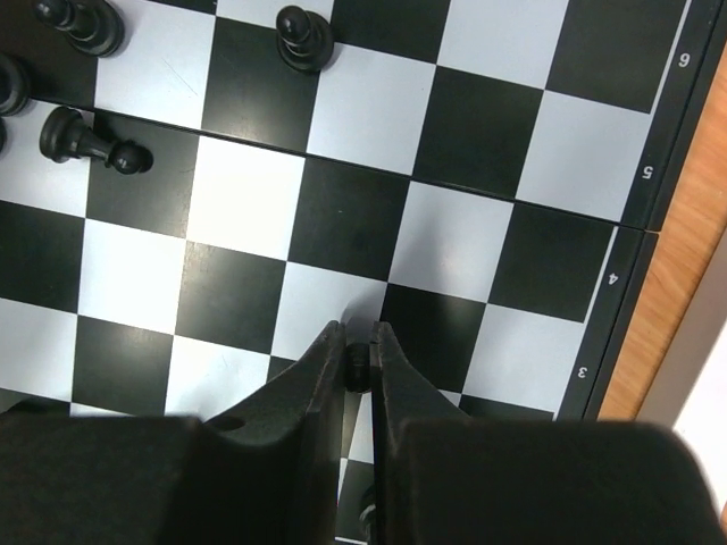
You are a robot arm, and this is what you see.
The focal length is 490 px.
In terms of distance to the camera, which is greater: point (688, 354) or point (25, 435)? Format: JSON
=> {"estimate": "point (688, 354)"}
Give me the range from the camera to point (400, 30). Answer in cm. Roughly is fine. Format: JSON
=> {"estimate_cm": 14}
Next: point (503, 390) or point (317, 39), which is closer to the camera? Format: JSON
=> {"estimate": "point (317, 39)"}
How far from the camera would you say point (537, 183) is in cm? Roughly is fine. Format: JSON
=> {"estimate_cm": 14}
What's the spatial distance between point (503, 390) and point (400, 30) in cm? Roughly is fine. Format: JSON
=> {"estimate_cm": 11}
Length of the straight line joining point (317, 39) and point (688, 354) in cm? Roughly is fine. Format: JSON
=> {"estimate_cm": 15}
